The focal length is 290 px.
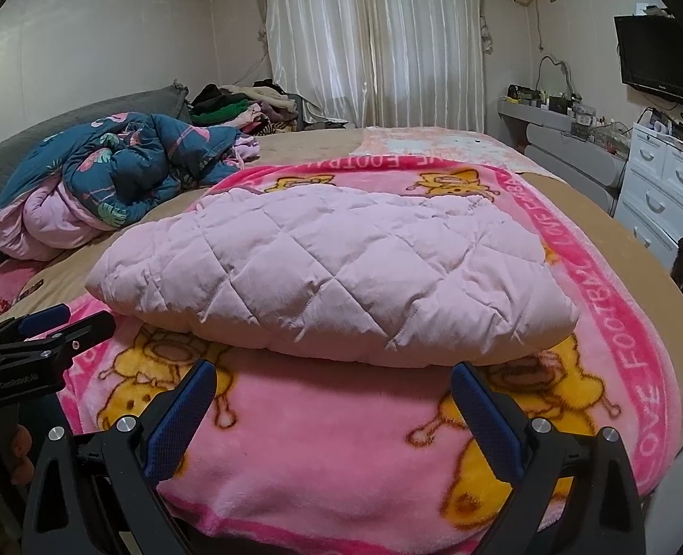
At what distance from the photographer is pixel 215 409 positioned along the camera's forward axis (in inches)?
9.14

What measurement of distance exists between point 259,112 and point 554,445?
8.086ft

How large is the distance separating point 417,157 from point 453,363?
0.692 metres

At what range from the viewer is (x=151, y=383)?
256mm

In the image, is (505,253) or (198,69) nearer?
(505,253)

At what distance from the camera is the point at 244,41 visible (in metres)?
2.158

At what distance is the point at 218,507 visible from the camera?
159mm

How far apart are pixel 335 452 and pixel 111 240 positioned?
863 millimetres

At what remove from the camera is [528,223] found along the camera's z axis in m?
0.479

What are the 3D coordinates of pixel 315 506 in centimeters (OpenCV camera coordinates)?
(-1.8, 16.8, 16.4)

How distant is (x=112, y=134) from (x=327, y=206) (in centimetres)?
105.1

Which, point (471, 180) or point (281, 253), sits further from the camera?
point (471, 180)

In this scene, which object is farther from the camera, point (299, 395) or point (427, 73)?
point (427, 73)

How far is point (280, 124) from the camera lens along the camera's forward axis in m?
2.252

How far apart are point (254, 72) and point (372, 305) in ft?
10.279

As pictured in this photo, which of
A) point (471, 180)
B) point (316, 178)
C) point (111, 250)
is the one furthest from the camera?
point (316, 178)

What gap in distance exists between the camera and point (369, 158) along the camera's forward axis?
779mm

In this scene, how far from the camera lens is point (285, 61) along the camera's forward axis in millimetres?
2220

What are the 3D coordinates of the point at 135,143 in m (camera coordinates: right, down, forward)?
(-0.726, -0.480, 0.753)

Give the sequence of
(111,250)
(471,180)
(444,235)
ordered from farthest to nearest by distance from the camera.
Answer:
(471,180)
(111,250)
(444,235)

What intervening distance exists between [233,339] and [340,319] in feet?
0.363

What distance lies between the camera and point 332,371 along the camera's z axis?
0.257 meters

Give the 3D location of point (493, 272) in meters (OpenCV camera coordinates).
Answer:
(0.132, -0.005, 0.227)
